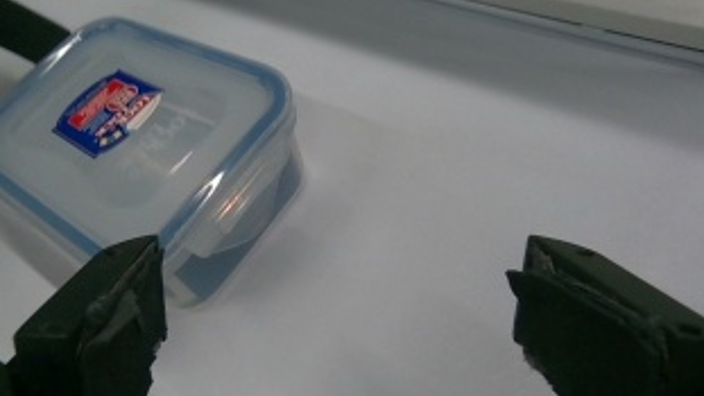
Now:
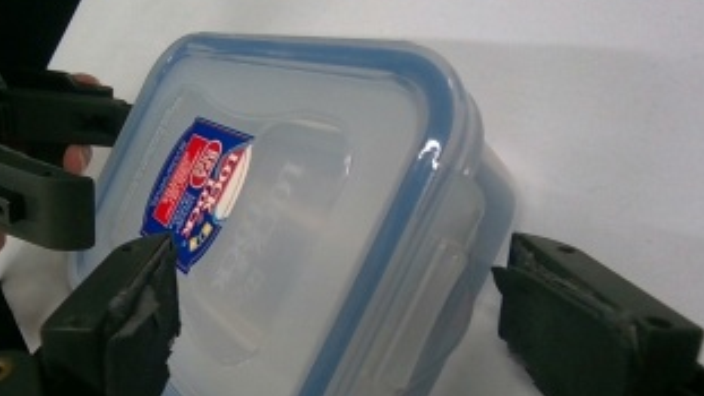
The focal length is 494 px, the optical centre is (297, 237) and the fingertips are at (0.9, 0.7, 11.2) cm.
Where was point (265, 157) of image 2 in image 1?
[169, 103]
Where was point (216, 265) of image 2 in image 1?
[121, 155]
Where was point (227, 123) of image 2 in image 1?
[143, 78]
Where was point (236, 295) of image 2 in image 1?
[134, 173]
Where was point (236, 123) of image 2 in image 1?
[150, 79]
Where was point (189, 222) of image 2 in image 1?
[102, 129]
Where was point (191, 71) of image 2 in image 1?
[117, 40]
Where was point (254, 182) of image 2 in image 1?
[160, 114]
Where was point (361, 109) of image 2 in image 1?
[236, 93]
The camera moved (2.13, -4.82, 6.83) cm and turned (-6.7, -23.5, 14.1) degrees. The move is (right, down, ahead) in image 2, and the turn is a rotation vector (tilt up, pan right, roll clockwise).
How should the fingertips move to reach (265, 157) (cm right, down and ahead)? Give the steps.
Match in image 1: (169, 103)
Lens distortion: small
Without the rotation = (169, 103) rotated by (6.7, 23.5, -14.1) degrees = (336, 55)
Shift in y = 55 - 157 = -102 px
Pixels from centre = 55 - 237 = -182 px
Depth = (focal length × move down - pixels from centre × move ahead) / shift = (494 × (-4.82) - (-182) × 6.83) / (-102) = (-2381.08 - (-1243.06)) / (-102) = -1138.02 / (-102) = 11.2 cm
Right of the camera = (x - centre x) × depth / focal length = (265 - 297) × 11.2 / 494 = -0.7 cm
Down from the camera = (y - centre y) × depth / focal length = (157 - 237) × 11.2 / 494 = -1.8 cm
Offset = (right, down, depth) - fingertips = (-0.7, -1.8, 11.2) - (0.9, 0.7, 11.2) = (-1.6, -2.5, 0.0) cm
Between the fingers? no
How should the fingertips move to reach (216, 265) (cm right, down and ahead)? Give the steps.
Match in image 1: (121, 155)
Lens distortion: small
Without the rotation = (121, 155) rotated by (6.7, 23.5, -14.1) degrees = (307, 121)
Shift in y = 121 - 265 = -144 px
Pixels from centre = 121 - 237 = -116 px
Depth = (focal length × move down - pixels from centre × move ahead) / shift = (494 × (-4.82) - (-116) × 6.83) / (-144) = (-2381.08 - (-792.28)) / (-144) = -1588.8 / (-144) = 11.0 cm
Right of the camera = (x - centre x) × depth / focal length = (216 - 297) × 11.0 / 494 = -1.8 cm
Down from the camera = (y - centre y) × depth / focal length = (265 - 237) × 11.0 / 494 = 0.6 cm
Offset = (right, down, depth) - fingertips = (-1.8, 0.6, 11.0) - (0.9, 0.7, 11.2) = (-2.7, -0.1, -0.2) cm
Between the fingers? maybe
